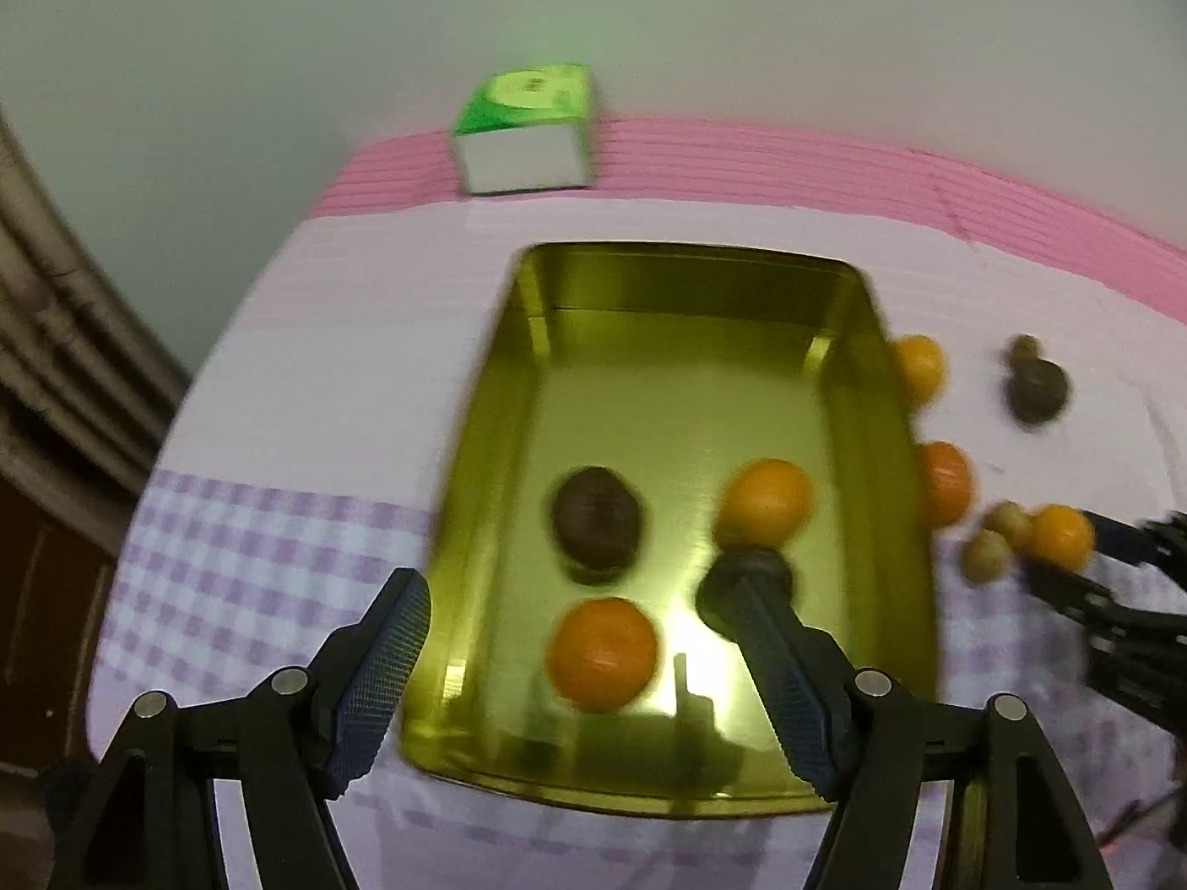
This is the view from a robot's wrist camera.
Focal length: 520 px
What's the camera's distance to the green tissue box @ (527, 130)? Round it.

12 inches

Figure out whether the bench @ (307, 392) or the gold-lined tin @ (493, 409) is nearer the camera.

the gold-lined tin

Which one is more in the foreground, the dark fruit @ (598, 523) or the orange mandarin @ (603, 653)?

the orange mandarin

